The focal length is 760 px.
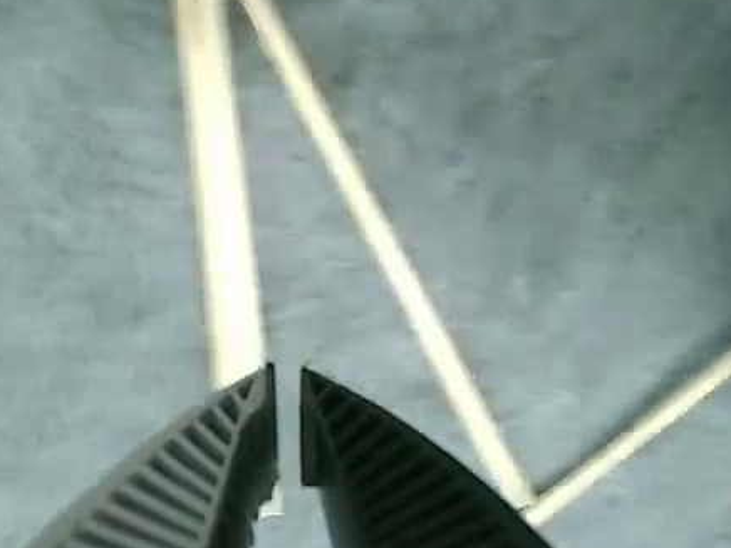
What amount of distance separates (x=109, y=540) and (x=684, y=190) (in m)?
0.190

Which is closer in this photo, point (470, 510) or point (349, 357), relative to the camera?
point (470, 510)

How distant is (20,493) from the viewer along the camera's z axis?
25.7 centimetres

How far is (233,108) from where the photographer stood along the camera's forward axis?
0.215 metres

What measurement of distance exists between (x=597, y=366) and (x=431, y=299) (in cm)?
5.9

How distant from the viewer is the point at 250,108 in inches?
8.46

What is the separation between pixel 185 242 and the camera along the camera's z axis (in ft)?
0.747

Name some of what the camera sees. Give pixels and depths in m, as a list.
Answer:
- chopstick (212, 173): 0.221 m

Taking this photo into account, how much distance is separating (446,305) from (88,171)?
0.114 metres

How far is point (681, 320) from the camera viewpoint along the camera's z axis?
0.237 meters

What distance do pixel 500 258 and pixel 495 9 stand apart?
0.071 m

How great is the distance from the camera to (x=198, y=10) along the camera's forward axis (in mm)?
207

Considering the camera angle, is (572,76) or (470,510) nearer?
(470,510)

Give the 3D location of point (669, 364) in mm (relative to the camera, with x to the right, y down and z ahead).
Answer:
(97, 29, 243)

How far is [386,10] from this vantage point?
0.673ft

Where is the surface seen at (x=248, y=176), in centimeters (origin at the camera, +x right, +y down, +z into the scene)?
(-3.4, -2.8, 22.2)

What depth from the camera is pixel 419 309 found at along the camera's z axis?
0.771ft
